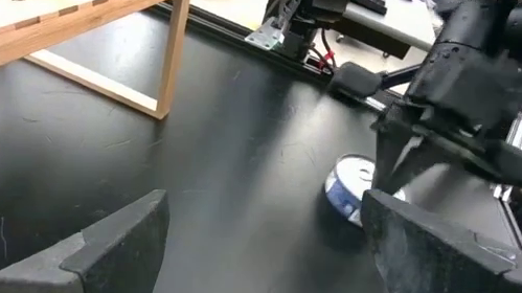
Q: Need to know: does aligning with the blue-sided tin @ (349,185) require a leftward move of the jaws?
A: no
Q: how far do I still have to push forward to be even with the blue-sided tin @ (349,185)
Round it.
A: 22 centimetres
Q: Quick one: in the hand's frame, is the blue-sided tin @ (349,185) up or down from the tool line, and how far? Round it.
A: down: 10 centimetres
